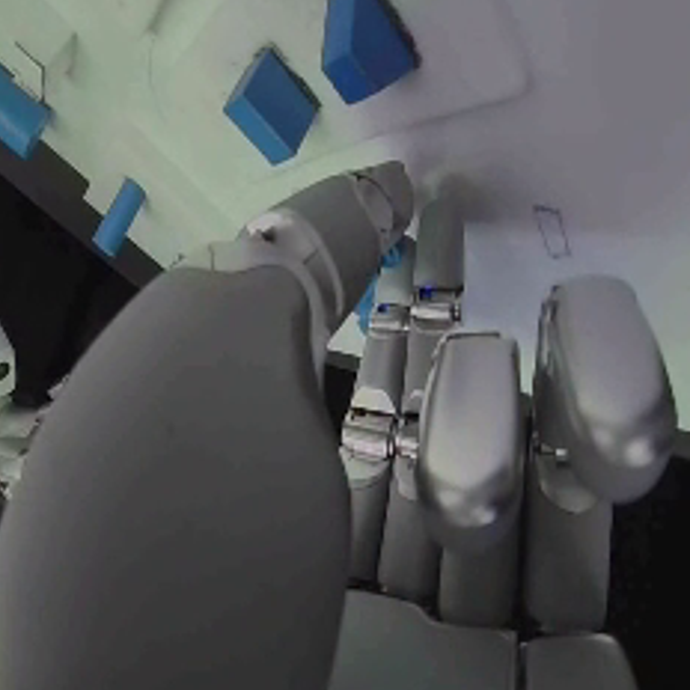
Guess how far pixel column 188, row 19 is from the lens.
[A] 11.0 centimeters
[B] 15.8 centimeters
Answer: [A]
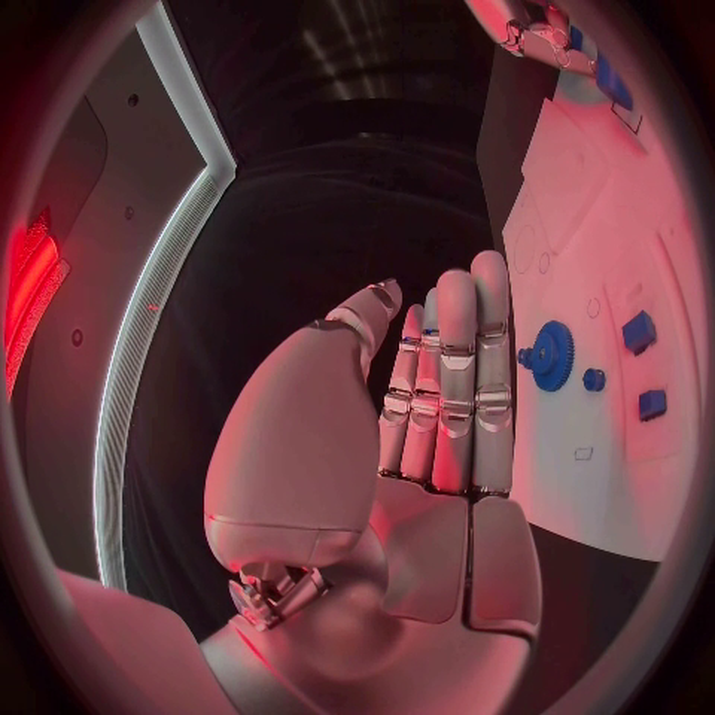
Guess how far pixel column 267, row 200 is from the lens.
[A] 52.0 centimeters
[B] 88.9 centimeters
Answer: [B]
